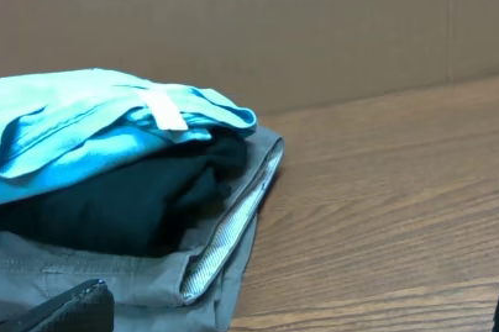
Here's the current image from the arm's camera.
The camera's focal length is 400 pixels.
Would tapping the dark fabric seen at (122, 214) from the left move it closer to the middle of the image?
yes
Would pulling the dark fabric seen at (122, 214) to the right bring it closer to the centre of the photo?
yes
